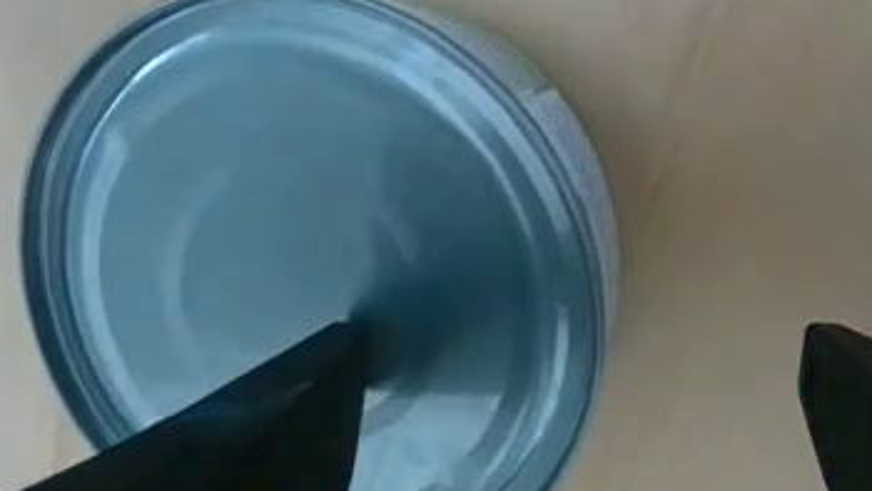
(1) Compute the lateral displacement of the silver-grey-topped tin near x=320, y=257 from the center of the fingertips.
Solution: 0.031 metres left
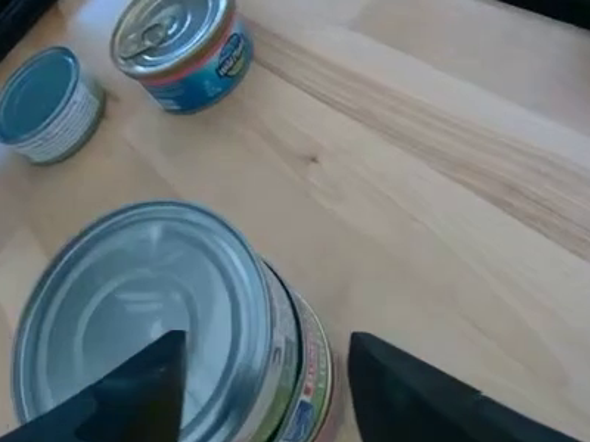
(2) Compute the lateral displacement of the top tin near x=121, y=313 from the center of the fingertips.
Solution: 0.038 metres left
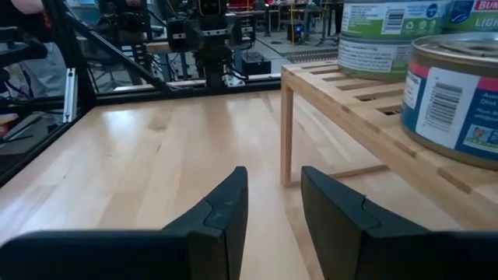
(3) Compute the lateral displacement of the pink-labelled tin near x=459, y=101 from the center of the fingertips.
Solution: 0.081 metres right
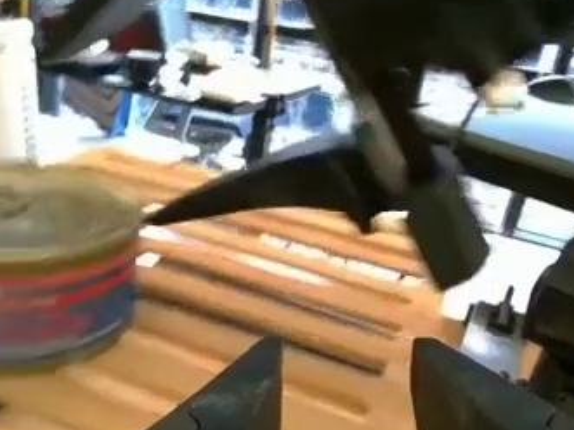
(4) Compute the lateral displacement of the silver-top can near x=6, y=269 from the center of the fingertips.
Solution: 0.095 metres left
